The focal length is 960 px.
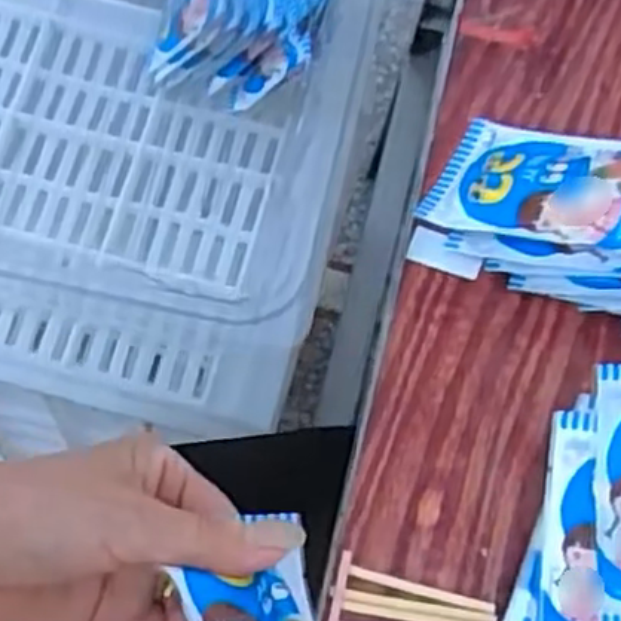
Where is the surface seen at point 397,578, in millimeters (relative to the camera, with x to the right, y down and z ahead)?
(34, 108, 381)

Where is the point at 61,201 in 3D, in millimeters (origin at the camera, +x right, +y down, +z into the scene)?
(-179, -76, 688)

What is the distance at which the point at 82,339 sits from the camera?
638mm

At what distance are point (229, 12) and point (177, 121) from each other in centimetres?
10.7

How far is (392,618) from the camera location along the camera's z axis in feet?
1.225

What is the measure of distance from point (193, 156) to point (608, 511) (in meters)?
0.417

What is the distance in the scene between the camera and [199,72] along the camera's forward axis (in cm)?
70.2

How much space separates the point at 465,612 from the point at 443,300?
134mm

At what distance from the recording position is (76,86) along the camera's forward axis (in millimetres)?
729

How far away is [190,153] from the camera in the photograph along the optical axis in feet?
2.299

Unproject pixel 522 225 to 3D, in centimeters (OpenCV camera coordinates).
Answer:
(8.8, -3.4, 42.4)

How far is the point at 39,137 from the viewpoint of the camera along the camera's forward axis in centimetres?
70.3

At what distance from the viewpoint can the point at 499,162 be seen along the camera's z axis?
44.8 centimetres

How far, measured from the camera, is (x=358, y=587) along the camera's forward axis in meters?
0.377

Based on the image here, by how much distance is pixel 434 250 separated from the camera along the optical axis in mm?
440
